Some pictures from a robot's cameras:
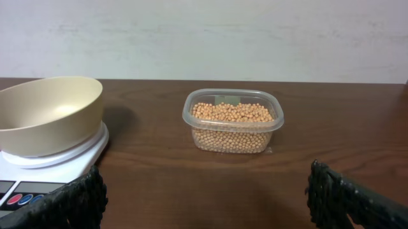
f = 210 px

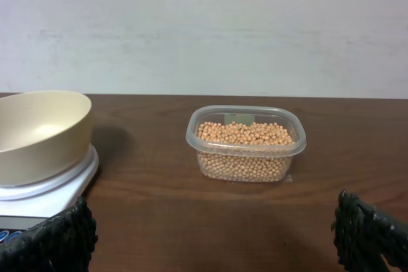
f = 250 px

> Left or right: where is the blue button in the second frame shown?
left
